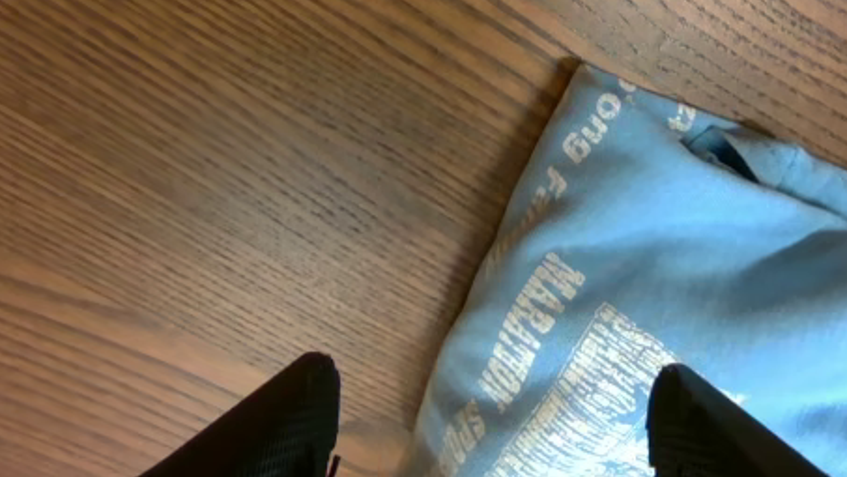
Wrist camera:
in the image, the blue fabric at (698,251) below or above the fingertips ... above
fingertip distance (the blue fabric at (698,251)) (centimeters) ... 12
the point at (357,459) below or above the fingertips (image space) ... below
